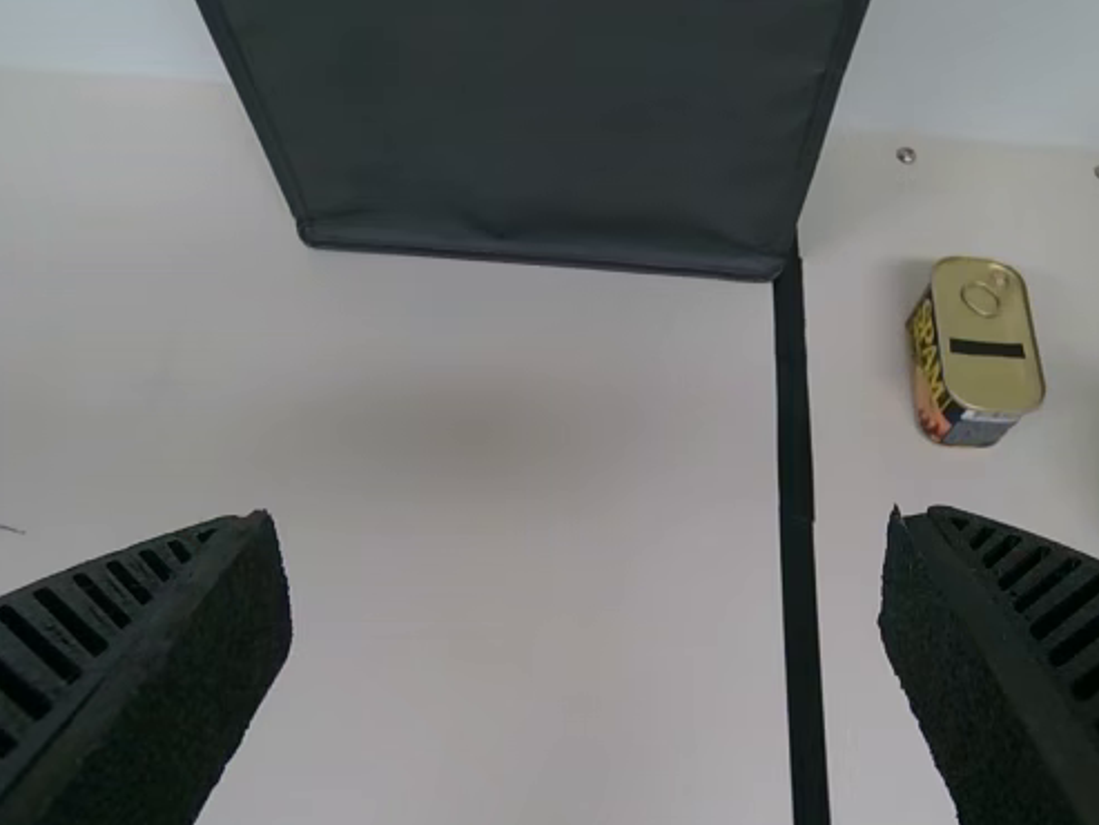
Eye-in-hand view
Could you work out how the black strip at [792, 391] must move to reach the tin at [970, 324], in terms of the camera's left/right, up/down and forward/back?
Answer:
Right by 3.7 in, then up by 1.4 in, then back by 1.0 in
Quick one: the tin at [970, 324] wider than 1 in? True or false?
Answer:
True
